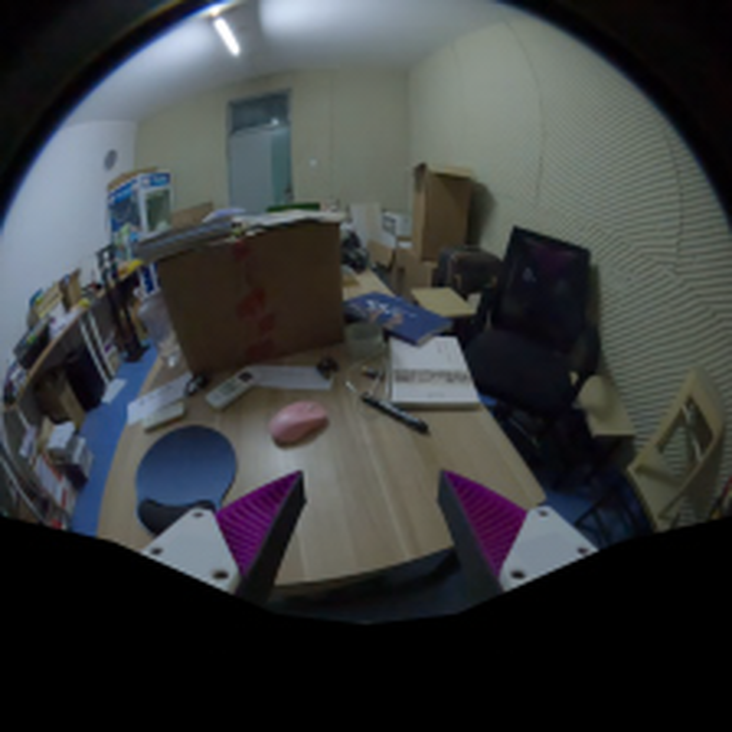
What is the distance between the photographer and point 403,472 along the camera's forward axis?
1.401 ft

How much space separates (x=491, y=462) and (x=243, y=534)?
0.437 meters

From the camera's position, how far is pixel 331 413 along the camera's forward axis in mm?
538

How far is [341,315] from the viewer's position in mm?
698

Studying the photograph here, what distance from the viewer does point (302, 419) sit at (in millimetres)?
482

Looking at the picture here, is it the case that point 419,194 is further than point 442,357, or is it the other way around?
point 419,194

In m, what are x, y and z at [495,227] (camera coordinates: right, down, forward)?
(0.981, -1.055, 1.840)

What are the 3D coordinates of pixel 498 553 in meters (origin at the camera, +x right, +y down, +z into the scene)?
(0.044, 0.064, 0.073)

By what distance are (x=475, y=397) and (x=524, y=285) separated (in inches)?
40.35

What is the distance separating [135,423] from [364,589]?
92.7 cm

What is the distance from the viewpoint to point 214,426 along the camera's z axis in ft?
1.656

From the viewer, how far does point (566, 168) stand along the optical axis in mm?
972

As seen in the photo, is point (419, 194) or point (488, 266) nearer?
point (488, 266)

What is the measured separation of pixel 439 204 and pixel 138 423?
2.244 meters

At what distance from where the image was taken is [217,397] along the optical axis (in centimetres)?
55.0

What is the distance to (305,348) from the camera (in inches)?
27.88

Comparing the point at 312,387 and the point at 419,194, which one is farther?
the point at 419,194

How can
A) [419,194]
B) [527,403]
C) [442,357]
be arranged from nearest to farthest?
[442,357] < [527,403] < [419,194]

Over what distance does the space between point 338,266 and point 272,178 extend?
3.445 metres

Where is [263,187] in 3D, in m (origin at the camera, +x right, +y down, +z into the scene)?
(-1.355, -2.324, 3.037)

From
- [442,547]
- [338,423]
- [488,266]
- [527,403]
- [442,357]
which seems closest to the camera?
[442,547]

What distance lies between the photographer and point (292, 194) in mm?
3162

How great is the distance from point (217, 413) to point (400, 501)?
40.2cm
